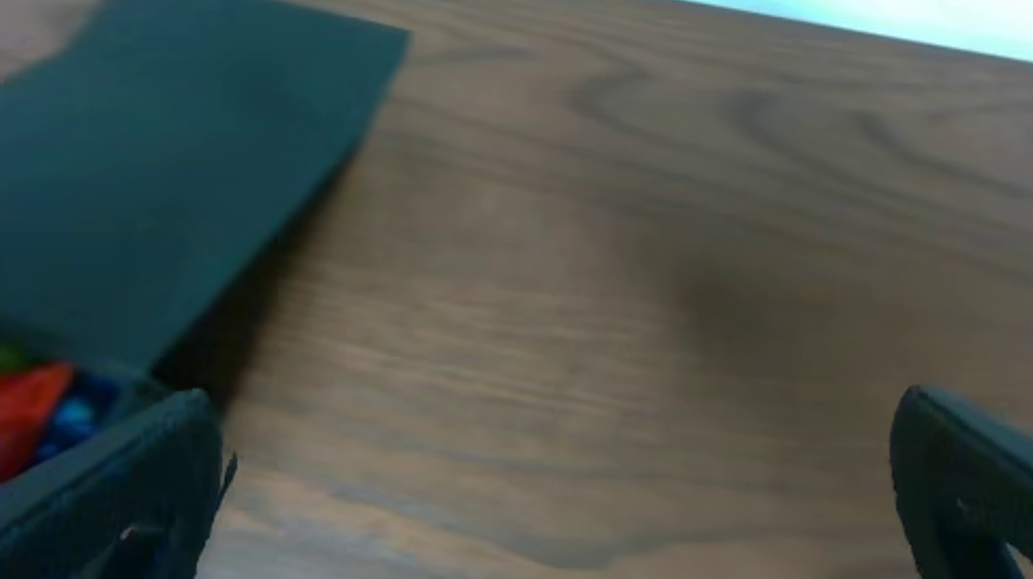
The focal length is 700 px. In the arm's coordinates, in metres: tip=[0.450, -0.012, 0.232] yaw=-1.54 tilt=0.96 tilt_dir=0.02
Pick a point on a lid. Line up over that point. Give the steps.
Lid: at (78, 201)
Where the gripper would land: (537, 549)
Error right in the picture ≈ -0.222 m
Error up in the picture ≈ 0.143 m
Picture right, in the arm's axes = (cos(yaw), sin(yaw)) = (cos(-1.54), sin(-1.54)) = (0.031, -1.000)
Picture up, in the arm's axes = (-sin(yaw), cos(yaw)) = (1.000, 0.031)
Move = error right × picture right + error up × picture up = -0.222 × (0.031, -1.000) + 0.143 × (1.000, 0.031) = (0.136, 0.226) m
New position = tip + move = (0.450, -0.012) + (0.136, 0.226) = (0.586, 0.214) m
Length of the move = √(0.136² + 0.226²) = 0.264 m
Already lined up (within 0.02 m)? 0.264 ≥ 0.02, so no
